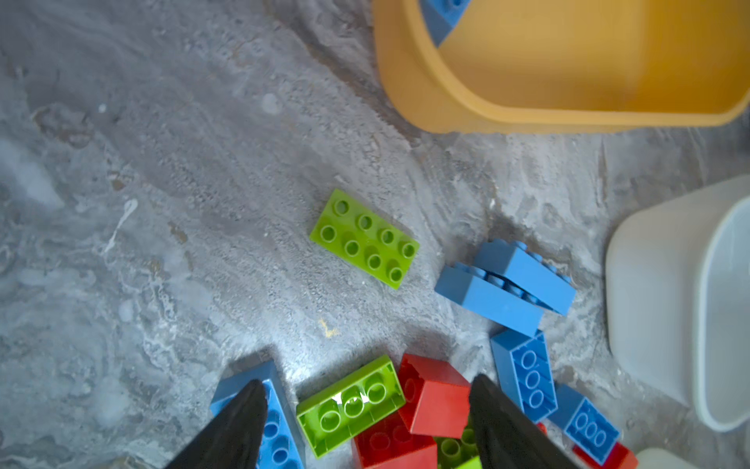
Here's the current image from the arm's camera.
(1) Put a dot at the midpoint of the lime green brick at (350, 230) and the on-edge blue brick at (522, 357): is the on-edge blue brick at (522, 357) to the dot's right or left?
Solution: right
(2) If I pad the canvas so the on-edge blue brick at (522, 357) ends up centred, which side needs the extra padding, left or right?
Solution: right
